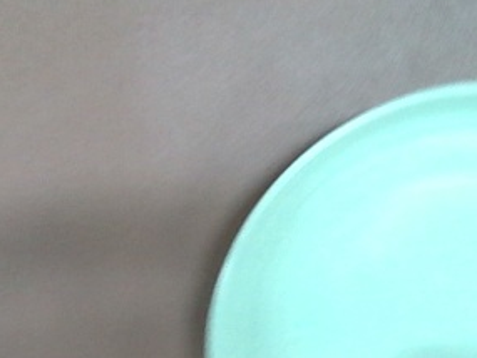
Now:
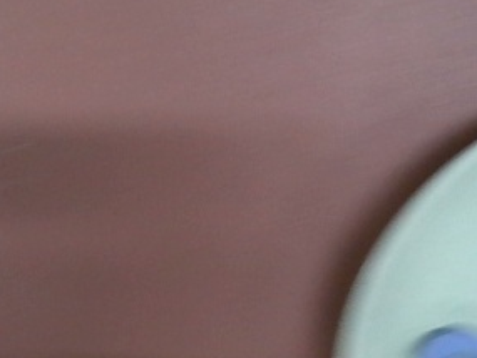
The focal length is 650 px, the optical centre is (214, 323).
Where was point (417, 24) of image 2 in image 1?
[209, 85]
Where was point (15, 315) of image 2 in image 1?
out of view
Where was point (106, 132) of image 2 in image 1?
out of view
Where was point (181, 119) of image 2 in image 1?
[29, 203]
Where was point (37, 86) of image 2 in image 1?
out of view
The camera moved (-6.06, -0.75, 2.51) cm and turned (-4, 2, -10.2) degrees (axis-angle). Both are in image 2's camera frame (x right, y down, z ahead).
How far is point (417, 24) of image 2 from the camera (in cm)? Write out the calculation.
Same point in image 1: (209, 85)
Lens distortion: small
With the camera's turn undone = (209, 85) rotated by (4, -2, 10.2) degrees = (233, 33)
Parallax in x = 233 - 417 = -184 px
Pixels from centre = 233 - 214 = 19 px
Depth = (focal length * move right - pixels from centre * move ahead) / parallax = (650 * (-6.06) - 19 * 2.51) / (-184) = (-3939 - 47.69) / (-184) = -3986.69 / (-184) = 21.7 cm
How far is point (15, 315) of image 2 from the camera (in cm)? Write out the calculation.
Same point in image 1: out of view, so can't triangulate
Depth by eye: about 25.5 cm
